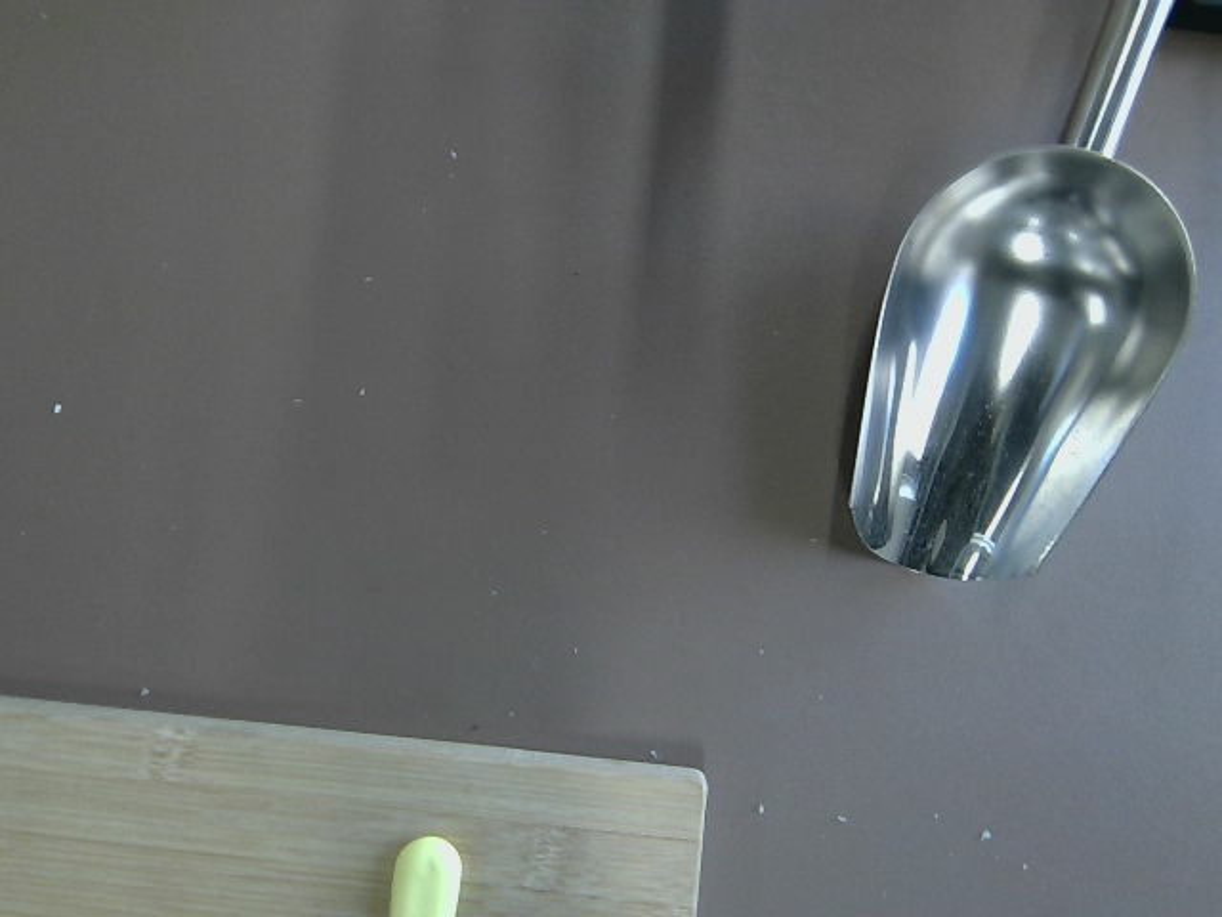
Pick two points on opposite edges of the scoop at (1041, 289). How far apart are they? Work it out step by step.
True size ≈ 9.7 cm
Opposite edges: (917, 214), (1169, 366)
Size in the image = sqrt((1169 - 917)^2 + (366 - 214)^2) = 294 px
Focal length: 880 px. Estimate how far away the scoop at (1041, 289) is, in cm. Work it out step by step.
Depth = focal length * true size / size in the image = 880 * 9.7 / 294 = 29.0 cm
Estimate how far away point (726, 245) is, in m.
0.331
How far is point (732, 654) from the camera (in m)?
0.322
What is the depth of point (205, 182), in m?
0.334
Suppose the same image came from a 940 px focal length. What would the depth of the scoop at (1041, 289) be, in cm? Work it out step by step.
Depth = focal length * true size / size in the image = 940 * 9.7 / 294 = 31.0 cm
